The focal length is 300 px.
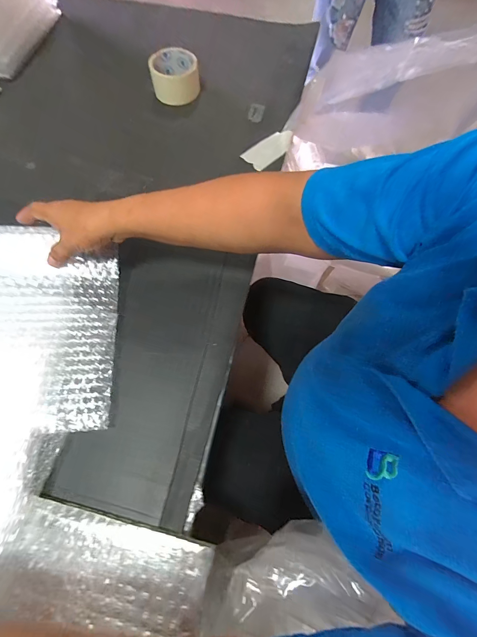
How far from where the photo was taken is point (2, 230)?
14.76 inches

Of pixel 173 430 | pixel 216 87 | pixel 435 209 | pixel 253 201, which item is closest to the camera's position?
pixel 435 209

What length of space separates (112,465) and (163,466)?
0.183 ft

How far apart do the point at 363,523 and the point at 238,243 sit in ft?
0.909

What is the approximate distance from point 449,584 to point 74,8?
103.0cm

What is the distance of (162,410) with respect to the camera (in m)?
0.362

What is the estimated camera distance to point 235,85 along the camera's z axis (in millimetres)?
587

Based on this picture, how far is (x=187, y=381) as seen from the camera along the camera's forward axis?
37.6 cm

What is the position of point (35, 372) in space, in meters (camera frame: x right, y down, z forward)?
(-0.234, 0.062, 0.349)

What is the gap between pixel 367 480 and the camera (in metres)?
0.209

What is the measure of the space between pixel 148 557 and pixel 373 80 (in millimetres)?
1042

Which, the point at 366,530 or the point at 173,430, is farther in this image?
the point at 173,430

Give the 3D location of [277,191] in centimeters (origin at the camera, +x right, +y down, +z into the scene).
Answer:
(4.1, -13.2, 31.4)

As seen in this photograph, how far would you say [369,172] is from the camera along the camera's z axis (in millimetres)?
263

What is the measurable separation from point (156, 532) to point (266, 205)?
1.178 ft

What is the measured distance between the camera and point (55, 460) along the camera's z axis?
327 millimetres

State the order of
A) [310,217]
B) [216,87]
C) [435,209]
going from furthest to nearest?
1. [216,87]
2. [310,217]
3. [435,209]

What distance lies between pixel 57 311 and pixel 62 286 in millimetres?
33

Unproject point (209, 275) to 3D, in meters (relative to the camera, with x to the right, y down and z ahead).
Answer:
(-0.042, -0.062, 0.436)

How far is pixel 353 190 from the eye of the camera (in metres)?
0.261

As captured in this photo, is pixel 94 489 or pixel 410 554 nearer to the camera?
pixel 410 554

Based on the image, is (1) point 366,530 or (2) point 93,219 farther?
(2) point 93,219

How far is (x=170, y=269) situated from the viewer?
0.429 m
